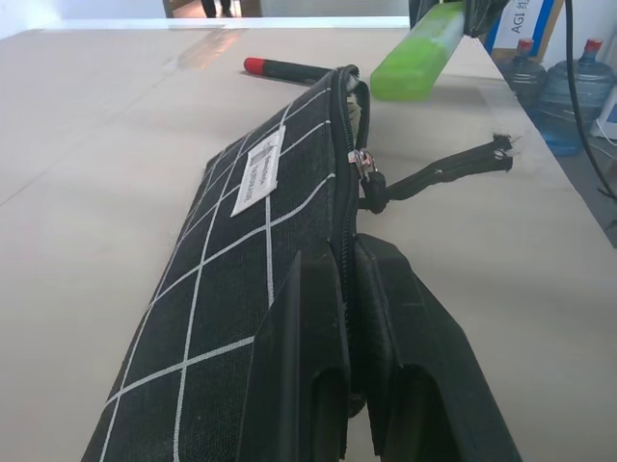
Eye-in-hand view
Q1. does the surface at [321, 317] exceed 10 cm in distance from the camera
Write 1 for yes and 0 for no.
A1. 0

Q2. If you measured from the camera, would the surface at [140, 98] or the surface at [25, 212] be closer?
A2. the surface at [25, 212]

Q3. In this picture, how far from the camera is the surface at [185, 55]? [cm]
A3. around 56.6 cm

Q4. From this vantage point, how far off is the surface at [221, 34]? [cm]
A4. around 64.3 cm

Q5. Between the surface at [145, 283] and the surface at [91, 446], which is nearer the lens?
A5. the surface at [91, 446]

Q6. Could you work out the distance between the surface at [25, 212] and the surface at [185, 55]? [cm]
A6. around 37.7 cm

